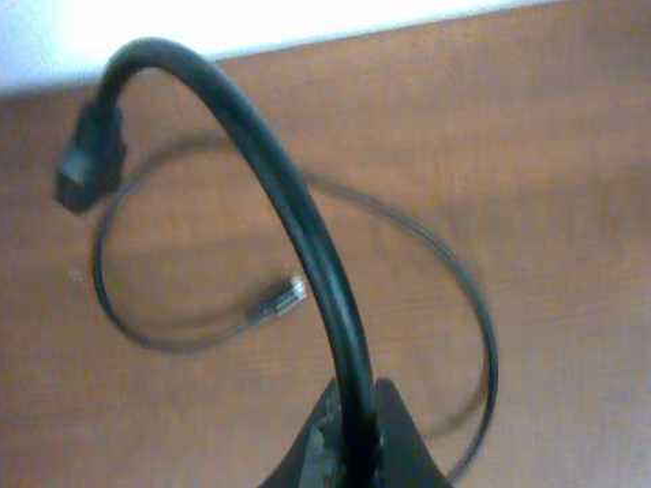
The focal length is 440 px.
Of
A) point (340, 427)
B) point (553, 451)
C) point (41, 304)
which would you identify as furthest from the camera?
point (41, 304)

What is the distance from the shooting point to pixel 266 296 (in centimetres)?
32.7

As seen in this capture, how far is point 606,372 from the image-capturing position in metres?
0.28

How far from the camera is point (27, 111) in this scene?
39.1 cm

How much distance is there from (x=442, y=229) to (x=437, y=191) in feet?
0.09

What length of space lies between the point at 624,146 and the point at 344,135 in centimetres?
20.5

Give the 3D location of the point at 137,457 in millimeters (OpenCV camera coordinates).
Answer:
(-131, 150, 323)

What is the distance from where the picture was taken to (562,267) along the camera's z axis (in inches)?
11.51

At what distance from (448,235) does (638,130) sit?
0.522 ft

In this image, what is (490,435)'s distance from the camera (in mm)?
283

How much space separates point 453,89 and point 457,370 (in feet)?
0.68

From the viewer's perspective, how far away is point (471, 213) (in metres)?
0.31

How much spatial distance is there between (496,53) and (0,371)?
444 millimetres

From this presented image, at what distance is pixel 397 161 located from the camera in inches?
12.87

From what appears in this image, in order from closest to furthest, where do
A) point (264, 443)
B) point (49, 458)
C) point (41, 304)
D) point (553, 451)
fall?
point (553, 451)
point (264, 443)
point (49, 458)
point (41, 304)

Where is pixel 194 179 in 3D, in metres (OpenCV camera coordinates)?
(-0.100, -0.050, 0.354)

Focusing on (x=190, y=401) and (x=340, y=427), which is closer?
(x=340, y=427)

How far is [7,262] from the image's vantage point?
1.210ft

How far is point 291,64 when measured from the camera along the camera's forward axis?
35.7 centimetres

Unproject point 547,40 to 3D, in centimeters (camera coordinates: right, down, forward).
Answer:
(17.1, -15.7, 32.3)

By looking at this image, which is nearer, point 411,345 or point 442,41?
point 411,345

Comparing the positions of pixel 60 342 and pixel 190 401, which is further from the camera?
pixel 60 342

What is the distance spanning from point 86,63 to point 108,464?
11.90 inches
